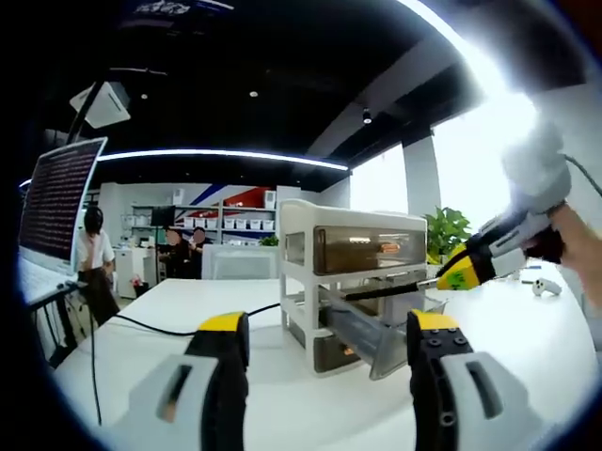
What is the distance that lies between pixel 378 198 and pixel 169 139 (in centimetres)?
433.4

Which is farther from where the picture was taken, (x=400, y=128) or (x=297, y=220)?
(x=400, y=128)

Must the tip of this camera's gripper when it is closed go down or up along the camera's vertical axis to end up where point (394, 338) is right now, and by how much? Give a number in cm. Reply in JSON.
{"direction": "down", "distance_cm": 3.8}

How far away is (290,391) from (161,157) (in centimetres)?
523.9

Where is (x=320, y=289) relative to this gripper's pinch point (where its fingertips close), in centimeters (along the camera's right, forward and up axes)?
(0.2, 11.1, -2.1)

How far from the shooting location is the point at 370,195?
3791 mm

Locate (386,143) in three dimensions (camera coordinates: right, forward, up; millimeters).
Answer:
(1179, 3180, 1589)

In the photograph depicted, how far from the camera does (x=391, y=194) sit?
3200 millimetres

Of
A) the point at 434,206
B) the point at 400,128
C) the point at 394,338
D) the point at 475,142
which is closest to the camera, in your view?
the point at 394,338

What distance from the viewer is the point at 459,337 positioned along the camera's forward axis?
0.068 m

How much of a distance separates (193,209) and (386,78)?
495.5cm

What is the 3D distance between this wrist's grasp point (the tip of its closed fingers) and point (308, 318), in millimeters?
124

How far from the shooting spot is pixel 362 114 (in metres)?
2.466

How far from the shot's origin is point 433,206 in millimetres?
2376

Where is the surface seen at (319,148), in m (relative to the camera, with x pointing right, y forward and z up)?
(-0.023, 3.722, 1.652)

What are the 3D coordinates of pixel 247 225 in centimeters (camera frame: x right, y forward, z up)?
(-188.3, 490.2, 17.1)

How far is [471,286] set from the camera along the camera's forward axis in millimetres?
138

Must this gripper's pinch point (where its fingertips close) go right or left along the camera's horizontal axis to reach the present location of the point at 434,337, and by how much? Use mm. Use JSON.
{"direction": "right", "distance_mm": 57}

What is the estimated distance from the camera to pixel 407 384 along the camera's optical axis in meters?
0.183

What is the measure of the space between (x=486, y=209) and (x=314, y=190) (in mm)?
4766

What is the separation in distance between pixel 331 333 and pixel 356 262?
9.8 centimetres

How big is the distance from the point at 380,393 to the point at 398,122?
3309 mm

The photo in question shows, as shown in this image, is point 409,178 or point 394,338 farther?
point 409,178

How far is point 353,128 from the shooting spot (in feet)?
9.552

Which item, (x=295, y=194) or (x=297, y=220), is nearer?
(x=297, y=220)

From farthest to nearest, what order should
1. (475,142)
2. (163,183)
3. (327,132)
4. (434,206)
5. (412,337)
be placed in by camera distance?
(163,183)
(327,132)
(434,206)
(475,142)
(412,337)

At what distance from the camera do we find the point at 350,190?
14.654 ft
